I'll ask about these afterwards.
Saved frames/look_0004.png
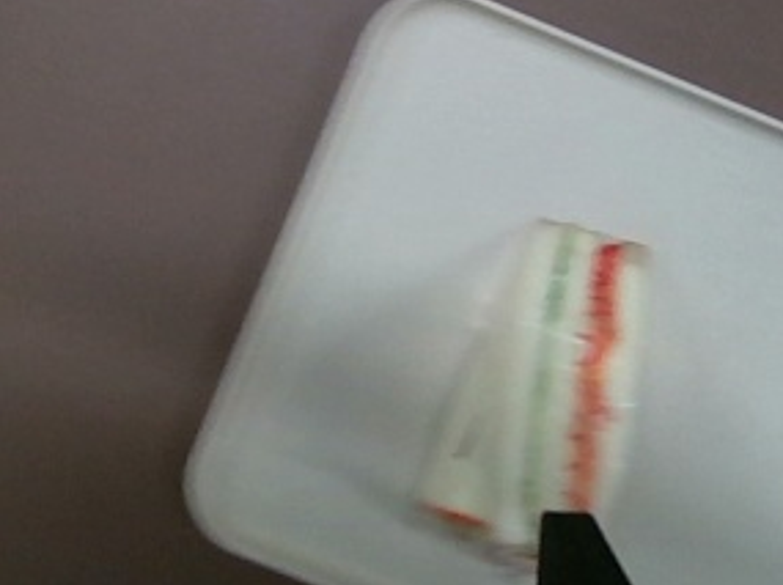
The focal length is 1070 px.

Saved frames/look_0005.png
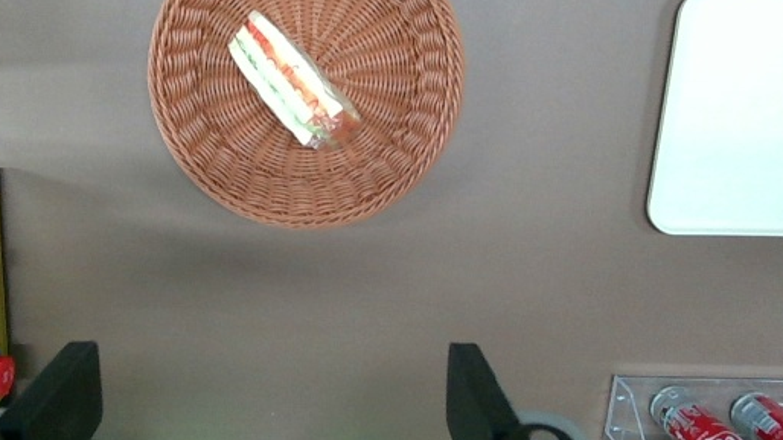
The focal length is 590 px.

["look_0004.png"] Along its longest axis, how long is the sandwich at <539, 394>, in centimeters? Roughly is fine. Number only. 15
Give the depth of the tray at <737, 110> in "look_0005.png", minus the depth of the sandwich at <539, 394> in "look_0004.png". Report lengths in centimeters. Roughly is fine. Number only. 16
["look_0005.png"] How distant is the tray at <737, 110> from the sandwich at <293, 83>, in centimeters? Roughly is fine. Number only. 48
